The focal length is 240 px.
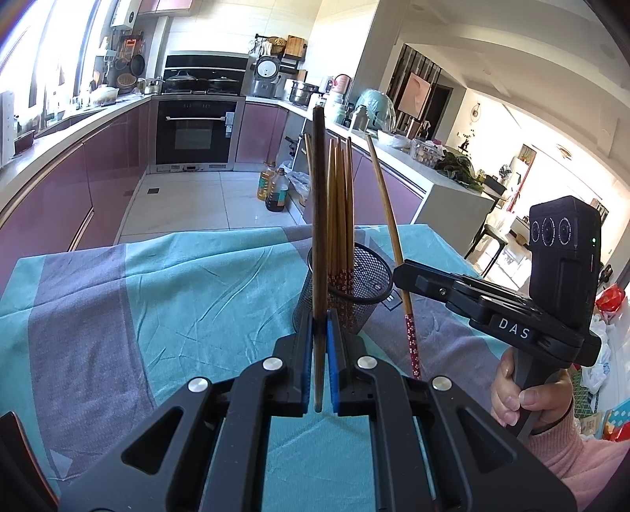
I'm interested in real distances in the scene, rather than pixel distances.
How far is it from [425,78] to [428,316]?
13.974 feet

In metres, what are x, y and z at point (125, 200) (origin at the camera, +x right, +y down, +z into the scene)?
(-1.333, -0.383, 1.267)

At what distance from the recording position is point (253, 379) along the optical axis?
0.072m

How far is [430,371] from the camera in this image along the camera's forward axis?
26.7 centimetres

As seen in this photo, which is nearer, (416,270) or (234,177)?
(416,270)

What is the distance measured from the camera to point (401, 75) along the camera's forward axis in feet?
8.871

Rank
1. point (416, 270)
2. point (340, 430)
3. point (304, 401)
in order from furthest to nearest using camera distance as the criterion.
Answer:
point (340, 430) > point (416, 270) > point (304, 401)

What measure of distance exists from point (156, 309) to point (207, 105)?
2235 millimetres

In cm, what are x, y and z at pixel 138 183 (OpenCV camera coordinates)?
(-154.3, -62.4, 160.5)

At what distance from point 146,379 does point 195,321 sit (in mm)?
90

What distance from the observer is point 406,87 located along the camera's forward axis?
2.851 m

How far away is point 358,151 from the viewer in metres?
1.091

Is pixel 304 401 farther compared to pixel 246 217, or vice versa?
pixel 246 217

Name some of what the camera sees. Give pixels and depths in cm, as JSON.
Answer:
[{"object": "pale tiled floor", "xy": [189, 201], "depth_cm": 170.7}, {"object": "built-in black oven", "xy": [195, 132], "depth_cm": 186.2}]

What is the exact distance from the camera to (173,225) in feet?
4.723

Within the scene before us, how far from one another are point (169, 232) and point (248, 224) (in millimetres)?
570

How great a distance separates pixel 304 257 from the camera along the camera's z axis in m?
0.377

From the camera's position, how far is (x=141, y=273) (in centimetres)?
25.2
